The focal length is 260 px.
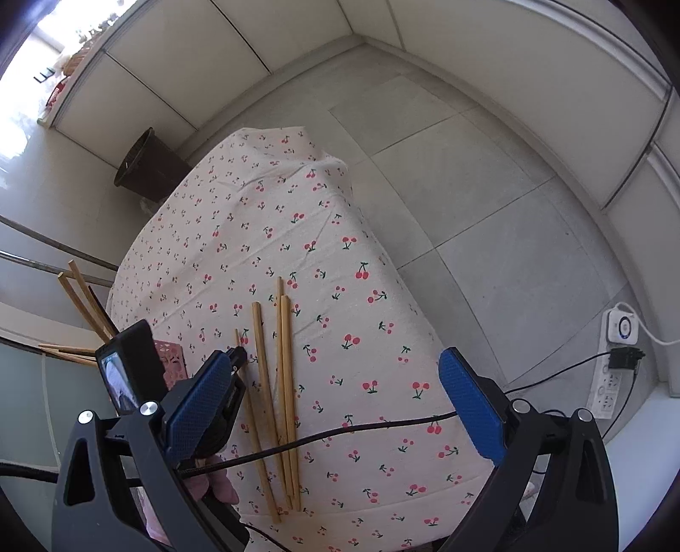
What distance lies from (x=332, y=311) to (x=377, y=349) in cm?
5.6

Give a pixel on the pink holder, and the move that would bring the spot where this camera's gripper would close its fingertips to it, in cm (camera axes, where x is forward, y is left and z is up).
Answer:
(172,361), offset (16.4, 22.1, -7.3)

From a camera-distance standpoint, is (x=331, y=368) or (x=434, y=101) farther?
(x=434, y=101)

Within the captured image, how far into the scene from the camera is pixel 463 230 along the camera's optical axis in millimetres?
473

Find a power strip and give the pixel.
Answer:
(612, 382)

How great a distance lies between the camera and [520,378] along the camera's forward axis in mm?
361

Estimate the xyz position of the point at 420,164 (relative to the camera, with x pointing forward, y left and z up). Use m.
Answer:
(0.548, -0.199, 0.270)

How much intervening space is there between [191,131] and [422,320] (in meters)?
1.197

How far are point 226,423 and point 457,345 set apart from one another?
0.400 m

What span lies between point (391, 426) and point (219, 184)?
404mm

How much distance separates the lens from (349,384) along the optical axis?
0.221 m

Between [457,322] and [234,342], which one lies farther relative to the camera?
[457,322]

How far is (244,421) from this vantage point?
0.248 metres

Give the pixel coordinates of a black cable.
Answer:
(341,429)

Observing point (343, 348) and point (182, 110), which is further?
point (182, 110)

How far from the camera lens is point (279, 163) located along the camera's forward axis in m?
0.332

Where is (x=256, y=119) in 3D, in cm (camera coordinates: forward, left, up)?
(88.4, 32.2, 65.2)

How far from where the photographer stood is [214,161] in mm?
403

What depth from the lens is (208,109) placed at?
0.843m

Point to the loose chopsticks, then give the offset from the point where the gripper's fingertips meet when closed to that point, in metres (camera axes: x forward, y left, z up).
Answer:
[287,382], offset (0.108, 0.047, -0.062)

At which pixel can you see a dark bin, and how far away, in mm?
(145, 166), 682 mm

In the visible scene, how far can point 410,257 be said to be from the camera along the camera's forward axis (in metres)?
0.503
